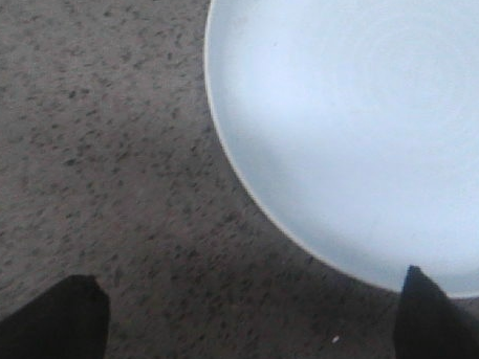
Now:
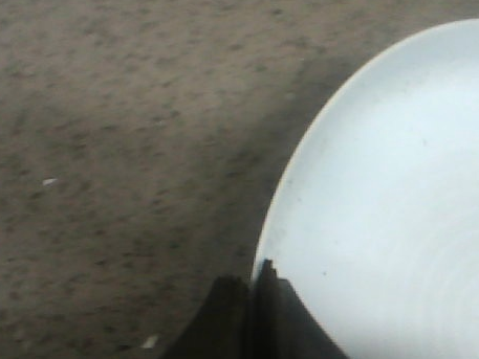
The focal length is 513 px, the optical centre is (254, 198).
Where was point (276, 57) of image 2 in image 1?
out of view
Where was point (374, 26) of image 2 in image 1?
out of view
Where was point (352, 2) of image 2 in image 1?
out of view
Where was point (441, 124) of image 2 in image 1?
out of view
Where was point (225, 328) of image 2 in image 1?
on the gripper
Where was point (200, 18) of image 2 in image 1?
out of view
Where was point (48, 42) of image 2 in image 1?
out of view
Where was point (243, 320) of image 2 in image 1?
on the gripper
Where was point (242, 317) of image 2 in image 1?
on the gripper
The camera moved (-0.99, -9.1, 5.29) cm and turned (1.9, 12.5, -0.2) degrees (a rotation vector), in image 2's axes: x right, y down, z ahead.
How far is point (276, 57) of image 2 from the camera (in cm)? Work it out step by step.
In image 1: out of view, so can't triangulate
Depth by eye ≈ 20.6 cm
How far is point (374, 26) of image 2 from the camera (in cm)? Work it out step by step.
In image 1: out of view, so can't triangulate
Depth by eye ≈ 22.4 cm
